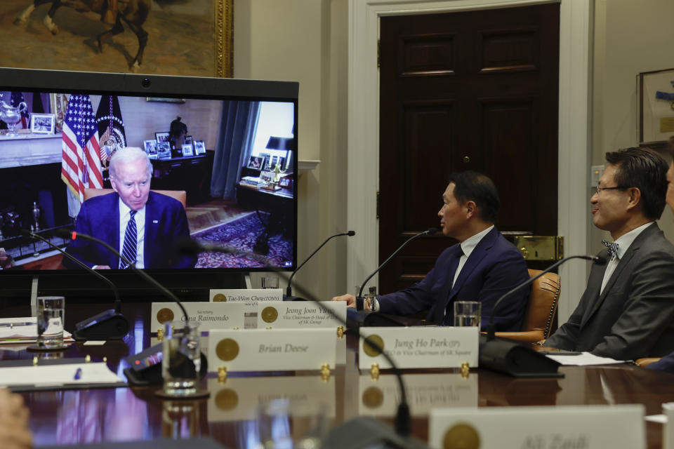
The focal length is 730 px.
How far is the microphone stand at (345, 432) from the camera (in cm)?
98.8
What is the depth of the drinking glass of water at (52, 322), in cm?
218.4
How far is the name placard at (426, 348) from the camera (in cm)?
178.6
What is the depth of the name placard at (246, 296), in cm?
279.9
